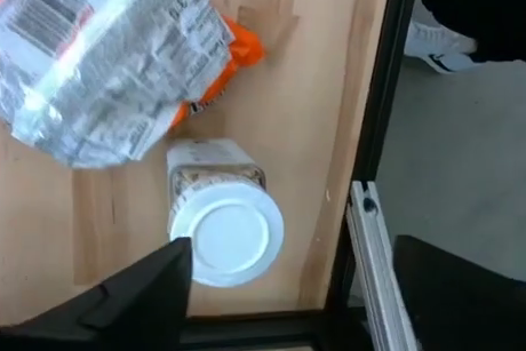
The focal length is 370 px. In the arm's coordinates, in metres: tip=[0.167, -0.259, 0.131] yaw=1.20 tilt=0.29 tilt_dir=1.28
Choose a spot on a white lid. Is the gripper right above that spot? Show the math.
White lid: at (224, 239)
Going straight down, the gripper lands at: (262, 209)
Offset right in the picture: about -0.014 m
Offset up in the picture: about -0.010 m
Picture right, in the arm's axes = (cos(yaw), sin(yaw)) = (cos(1.20), sin(1.20)) = (0.362, 0.932)
Picture up, in the arm's axes = (-sin(yaw), cos(yaw)) = (-0.932, 0.362)
Move = offset right * picture right + offset up * picture up = -0.014 * (0.362, 0.932) + (-0.010) * (-0.932, 0.362) = (0.004, -0.017) m
Target = tip + move = (0.167, -0.259) + (0.004, -0.017) = (0.171, -0.276) m
Length of the move = sqrt(0.004^2 + (-0.017)^2) = 0.017 m
Lined up (within 0.02 m)? 0.017 < 0.02, so yes
